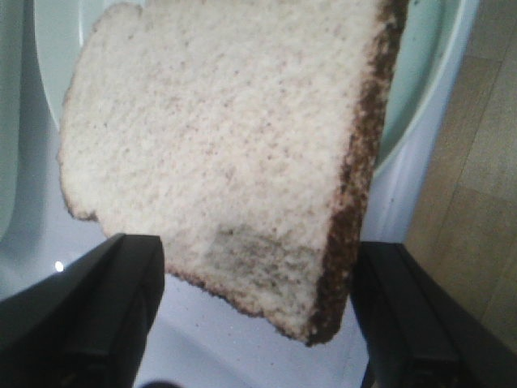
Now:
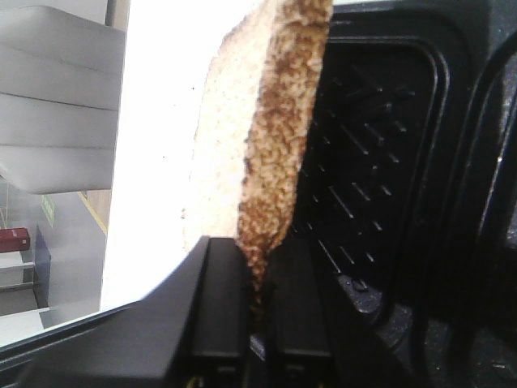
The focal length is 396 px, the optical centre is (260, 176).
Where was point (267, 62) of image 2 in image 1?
moved
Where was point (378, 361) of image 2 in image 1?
on the gripper
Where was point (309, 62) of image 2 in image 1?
moved
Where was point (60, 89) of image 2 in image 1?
out of view
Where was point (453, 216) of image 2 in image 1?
out of view
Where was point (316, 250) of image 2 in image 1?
on the gripper
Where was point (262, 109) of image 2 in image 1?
moved
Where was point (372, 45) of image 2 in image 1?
out of view
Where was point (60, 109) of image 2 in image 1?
out of view
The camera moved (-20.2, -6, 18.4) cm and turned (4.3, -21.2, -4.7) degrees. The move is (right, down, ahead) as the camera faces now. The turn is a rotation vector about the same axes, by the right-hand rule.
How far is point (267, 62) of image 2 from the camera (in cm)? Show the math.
Same point in image 1: it moved, so can't triangulate
Depth ≈ 10.7 cm
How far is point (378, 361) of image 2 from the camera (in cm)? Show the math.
Same point in image 1: it moves with the camera, so can't triangulate
Depth ≈ 7.0 cm
